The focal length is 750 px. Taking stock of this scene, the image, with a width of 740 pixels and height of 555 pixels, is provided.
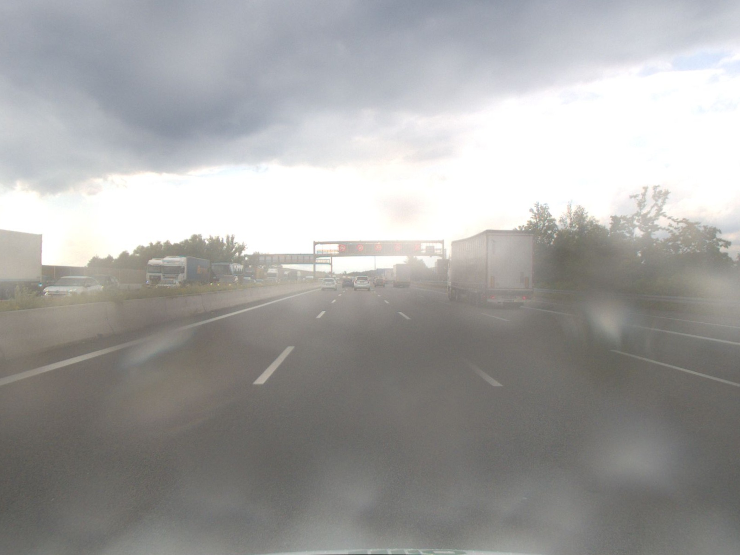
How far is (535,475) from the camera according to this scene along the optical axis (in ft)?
19.5

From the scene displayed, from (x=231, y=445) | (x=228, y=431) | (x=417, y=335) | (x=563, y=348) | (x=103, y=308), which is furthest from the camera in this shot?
(x=417, y=335)

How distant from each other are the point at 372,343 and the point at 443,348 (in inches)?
77.9

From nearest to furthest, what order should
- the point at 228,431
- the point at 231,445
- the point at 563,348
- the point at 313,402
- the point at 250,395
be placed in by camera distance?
the point at 231,445 → the point at 228,431 → the point at 313,402 → the point at 250,395 → the point at 563,348

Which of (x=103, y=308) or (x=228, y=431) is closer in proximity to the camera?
(x=228, y=431)

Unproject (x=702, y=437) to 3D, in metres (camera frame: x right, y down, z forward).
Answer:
(3.29, 1.50, 7.40)

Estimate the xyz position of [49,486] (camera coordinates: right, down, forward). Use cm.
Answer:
(-235, 146, 548)

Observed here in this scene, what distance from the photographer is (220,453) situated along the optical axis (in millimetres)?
6576

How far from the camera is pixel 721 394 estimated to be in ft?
33.7

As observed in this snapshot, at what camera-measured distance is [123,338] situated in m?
18.4

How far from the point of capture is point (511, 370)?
12.9 metres

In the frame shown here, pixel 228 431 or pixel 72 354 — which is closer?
pixel 228 431

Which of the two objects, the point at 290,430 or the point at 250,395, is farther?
the point at 250,395

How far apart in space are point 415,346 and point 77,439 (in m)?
10.8

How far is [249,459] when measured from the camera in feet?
21.1

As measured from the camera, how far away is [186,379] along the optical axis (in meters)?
11.4

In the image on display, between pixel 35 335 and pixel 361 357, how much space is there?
644 centimetres

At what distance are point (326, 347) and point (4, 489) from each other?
38.2ft

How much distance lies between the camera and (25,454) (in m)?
6.51

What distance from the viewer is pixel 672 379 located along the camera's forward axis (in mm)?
11772

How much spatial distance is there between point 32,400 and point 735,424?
8316 mm

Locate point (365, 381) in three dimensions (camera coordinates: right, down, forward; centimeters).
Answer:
(-7, 147, 1110)

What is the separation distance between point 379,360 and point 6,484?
9047mm
